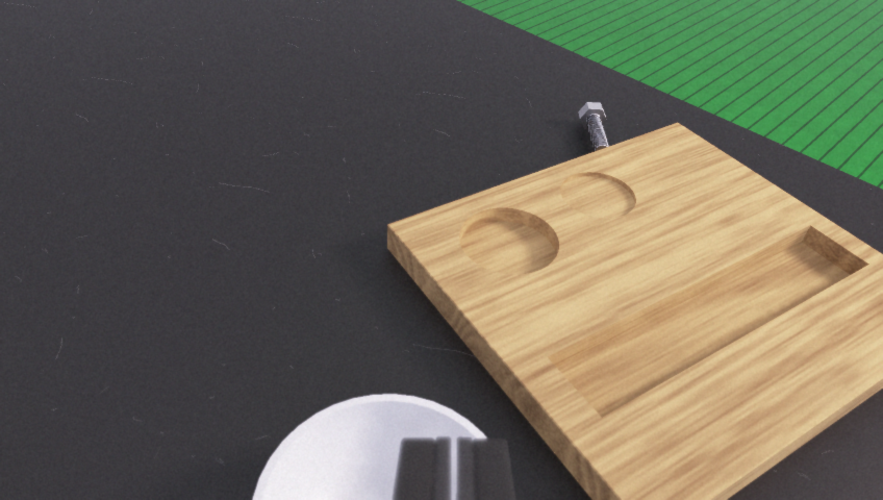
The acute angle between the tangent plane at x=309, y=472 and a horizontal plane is 56°.
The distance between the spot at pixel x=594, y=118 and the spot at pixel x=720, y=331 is 179 millimeters.
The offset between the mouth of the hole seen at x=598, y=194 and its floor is 3 millimeters.
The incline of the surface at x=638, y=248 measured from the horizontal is 0°.
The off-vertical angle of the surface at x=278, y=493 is 22°.
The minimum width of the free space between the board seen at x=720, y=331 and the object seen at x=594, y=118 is 4 millimeters.
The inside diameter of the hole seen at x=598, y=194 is 42 millimeters.
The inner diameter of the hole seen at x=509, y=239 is 51 millimeters.
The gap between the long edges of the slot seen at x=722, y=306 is 35 millimeters.
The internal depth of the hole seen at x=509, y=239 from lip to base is 9 millimeters.
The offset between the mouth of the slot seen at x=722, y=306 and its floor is 12 millimeters.
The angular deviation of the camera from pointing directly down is 48°.
